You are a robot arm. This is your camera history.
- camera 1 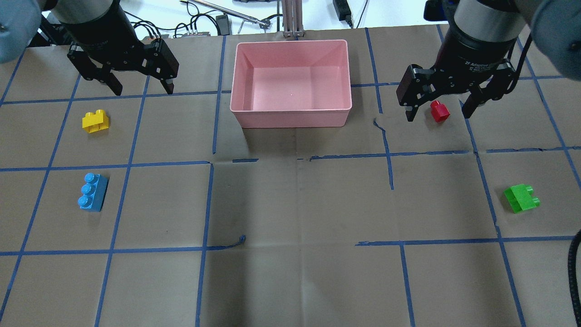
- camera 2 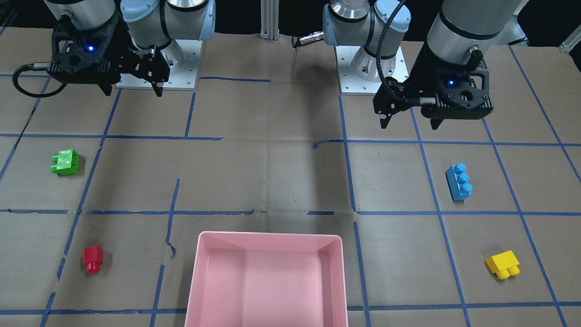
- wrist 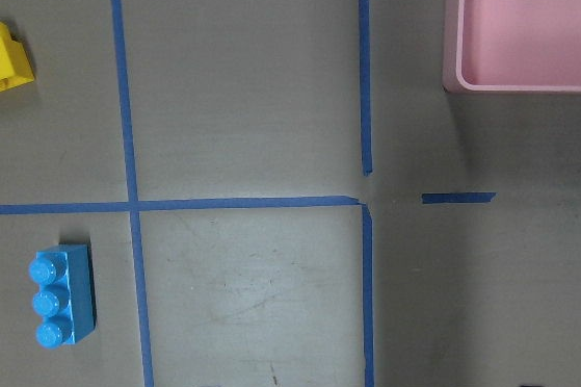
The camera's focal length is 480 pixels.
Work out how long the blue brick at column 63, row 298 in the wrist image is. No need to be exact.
Roughly 10 centimeters
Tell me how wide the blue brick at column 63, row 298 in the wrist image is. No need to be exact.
Roughly 6 centimeters
